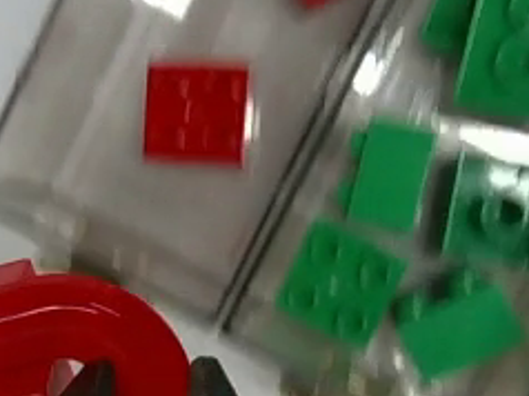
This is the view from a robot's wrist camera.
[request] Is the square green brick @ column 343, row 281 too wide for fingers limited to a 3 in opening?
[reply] No
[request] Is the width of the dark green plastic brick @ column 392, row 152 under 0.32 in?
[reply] No
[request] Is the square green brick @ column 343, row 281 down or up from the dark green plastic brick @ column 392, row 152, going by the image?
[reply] Down
